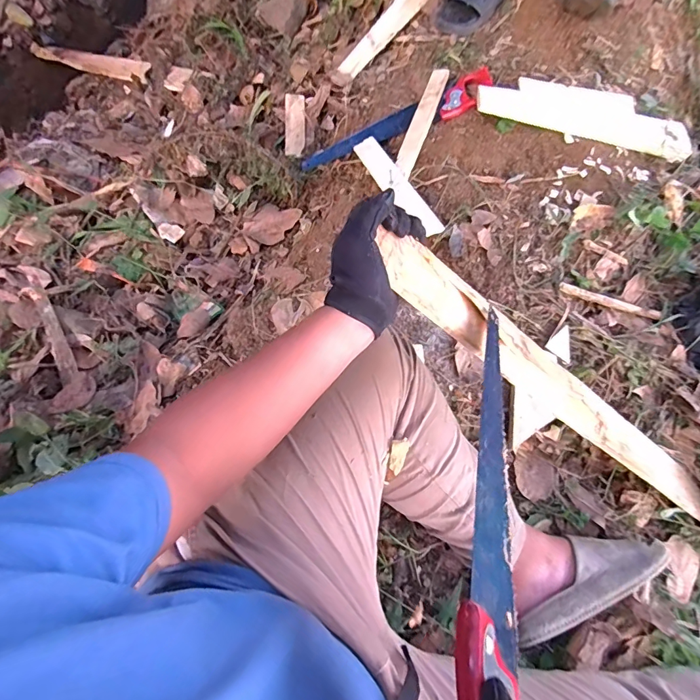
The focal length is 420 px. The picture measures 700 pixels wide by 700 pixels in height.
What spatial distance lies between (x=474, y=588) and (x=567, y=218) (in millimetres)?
793

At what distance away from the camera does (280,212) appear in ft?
3.395

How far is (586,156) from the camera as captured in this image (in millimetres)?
931

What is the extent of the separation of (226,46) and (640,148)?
4.120 feet

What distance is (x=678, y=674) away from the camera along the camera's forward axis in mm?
637

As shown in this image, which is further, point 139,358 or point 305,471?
point 139,358

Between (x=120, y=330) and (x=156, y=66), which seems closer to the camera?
(x=120, y=330)

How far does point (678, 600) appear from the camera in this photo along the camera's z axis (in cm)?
70.2

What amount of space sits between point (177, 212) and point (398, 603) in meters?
0.976

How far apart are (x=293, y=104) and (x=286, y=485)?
1.058m

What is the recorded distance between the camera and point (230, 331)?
807mm

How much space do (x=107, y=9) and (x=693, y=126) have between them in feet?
7.816

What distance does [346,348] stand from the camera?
433mm

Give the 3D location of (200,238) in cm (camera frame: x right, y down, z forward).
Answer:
(-36.8, -27.3, 103.9)

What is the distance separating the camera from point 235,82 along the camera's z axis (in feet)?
4.198

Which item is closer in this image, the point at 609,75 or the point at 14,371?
the point at 14,371

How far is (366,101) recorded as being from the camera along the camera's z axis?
107.7cm

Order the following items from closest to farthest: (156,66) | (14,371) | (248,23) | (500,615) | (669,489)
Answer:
(500,615), (669,489), (14,371), (156,66), (248,23)

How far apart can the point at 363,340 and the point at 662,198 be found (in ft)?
2.893

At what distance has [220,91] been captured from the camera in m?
1.211

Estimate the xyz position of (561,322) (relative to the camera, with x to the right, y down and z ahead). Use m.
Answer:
(0.412, -0.053, 0.824)

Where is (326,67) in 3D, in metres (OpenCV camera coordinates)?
(-0.070, -0.831, 1.245)

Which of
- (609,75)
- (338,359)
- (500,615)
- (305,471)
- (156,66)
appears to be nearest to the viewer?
(500,615)
